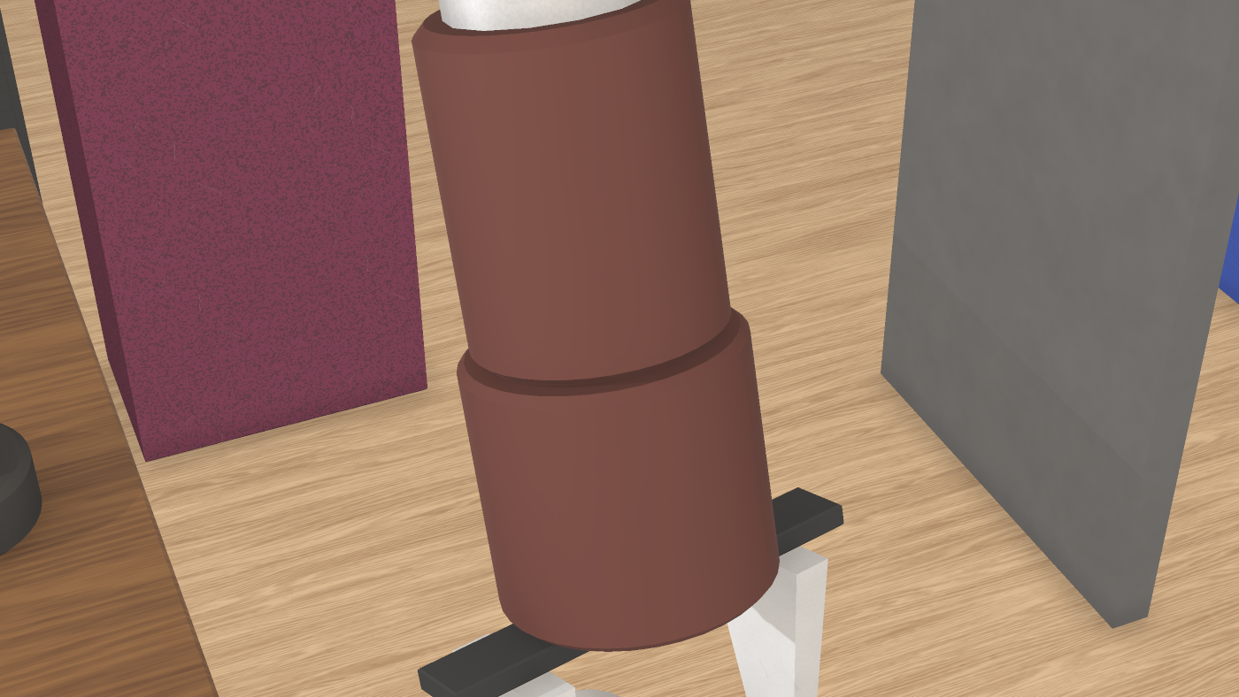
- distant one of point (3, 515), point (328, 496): point (328, 496)
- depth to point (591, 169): 39 cm
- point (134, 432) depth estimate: 224 cm
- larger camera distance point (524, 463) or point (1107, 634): point (1107, 634)
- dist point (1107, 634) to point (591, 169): 168 cm
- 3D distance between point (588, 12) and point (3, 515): 56 cm
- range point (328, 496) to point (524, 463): 176 cm
